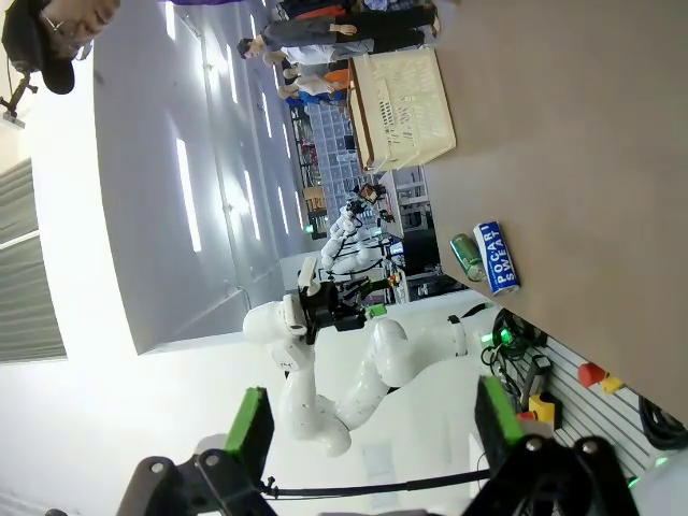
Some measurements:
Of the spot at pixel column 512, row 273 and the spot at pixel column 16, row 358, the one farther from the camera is the spot at pixel column 16, row 358.
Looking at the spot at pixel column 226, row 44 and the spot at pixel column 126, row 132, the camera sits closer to the spot at pixel column 126, row 132.
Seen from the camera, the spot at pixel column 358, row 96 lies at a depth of 0.78 meters.
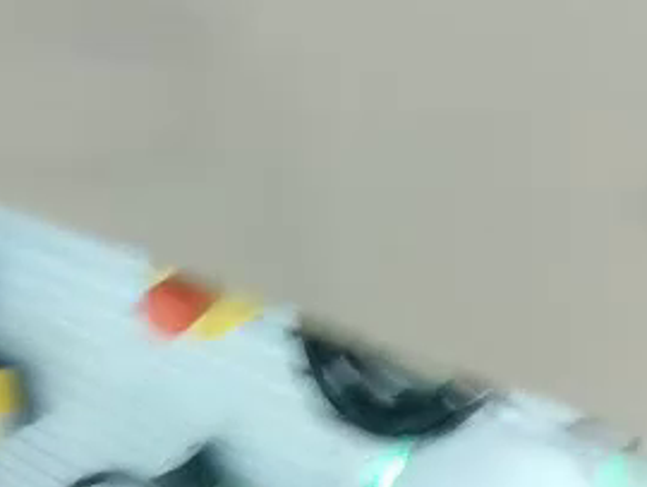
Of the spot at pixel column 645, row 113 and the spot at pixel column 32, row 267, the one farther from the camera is the spot at pixel column 32, row 267.
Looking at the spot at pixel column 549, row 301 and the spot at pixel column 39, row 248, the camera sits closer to the spot at pixel column 549, row 301.
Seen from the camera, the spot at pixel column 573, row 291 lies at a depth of 0.36 meters.
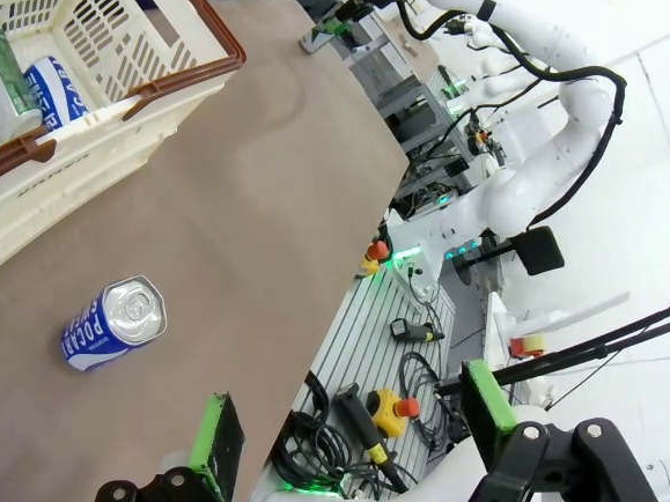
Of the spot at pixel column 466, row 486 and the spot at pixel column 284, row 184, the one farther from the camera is the spot at pixel column 284, row 184.
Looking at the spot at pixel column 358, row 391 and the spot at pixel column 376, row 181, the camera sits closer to the spot at pixel column 358, row 391.
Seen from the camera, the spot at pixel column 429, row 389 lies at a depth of 1.06 meters.
